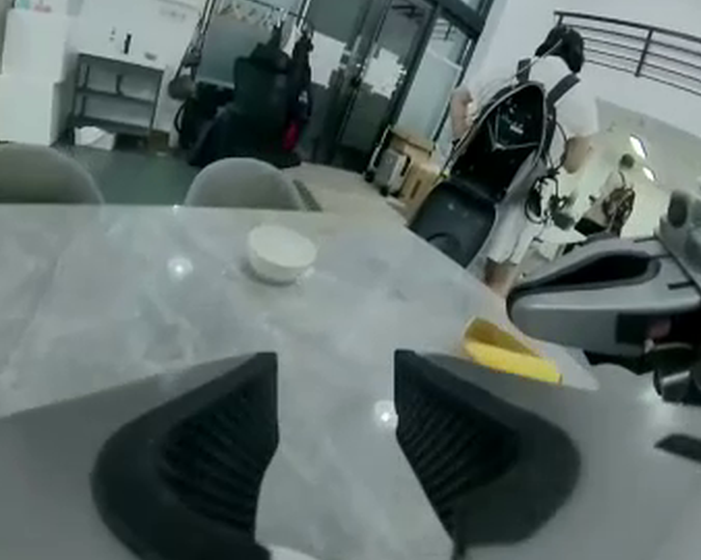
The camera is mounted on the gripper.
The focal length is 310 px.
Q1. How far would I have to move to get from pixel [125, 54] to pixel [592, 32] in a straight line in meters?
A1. 6.14

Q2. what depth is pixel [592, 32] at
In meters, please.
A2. 3.13

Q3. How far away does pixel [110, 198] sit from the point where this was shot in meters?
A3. 1.63

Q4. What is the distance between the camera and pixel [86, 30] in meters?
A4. 1.50

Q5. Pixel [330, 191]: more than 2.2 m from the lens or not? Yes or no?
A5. yes

